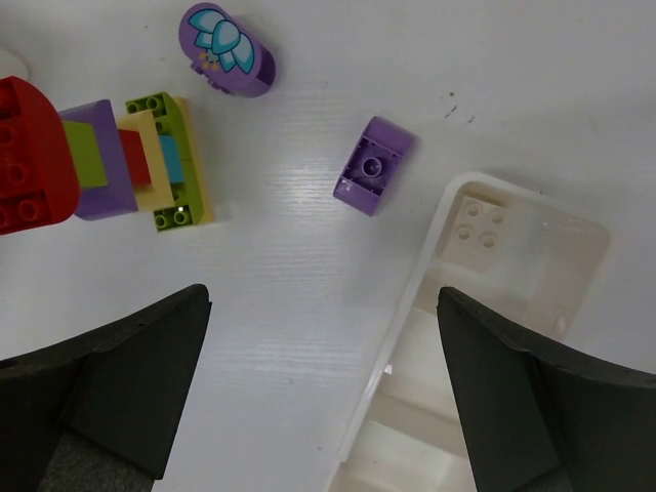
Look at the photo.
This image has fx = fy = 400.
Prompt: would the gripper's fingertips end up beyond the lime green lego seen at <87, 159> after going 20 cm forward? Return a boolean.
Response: true

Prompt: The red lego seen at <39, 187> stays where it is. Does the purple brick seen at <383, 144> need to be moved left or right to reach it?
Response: left

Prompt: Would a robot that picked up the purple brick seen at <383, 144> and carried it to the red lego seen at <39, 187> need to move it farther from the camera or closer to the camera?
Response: closer

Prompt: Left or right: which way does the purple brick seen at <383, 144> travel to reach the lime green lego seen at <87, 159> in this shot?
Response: left

